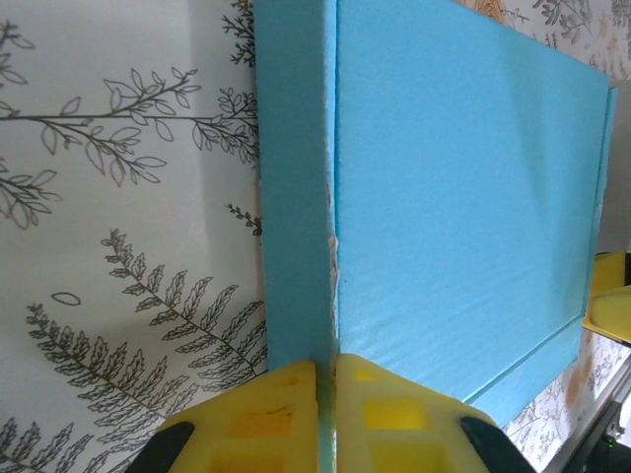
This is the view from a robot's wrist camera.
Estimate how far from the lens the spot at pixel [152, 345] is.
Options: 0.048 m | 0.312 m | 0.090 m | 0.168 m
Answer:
0.090 m
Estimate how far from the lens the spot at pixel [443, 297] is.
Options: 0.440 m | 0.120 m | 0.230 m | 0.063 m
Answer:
0.120 m
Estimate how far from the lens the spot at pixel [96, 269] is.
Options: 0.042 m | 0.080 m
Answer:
0.080 m
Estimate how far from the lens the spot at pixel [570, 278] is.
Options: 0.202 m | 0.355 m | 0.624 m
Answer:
0.202 m
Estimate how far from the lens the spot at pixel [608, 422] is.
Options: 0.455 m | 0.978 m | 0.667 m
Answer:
0.455 m
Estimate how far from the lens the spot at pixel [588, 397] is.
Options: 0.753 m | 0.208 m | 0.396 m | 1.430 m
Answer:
0.396 m
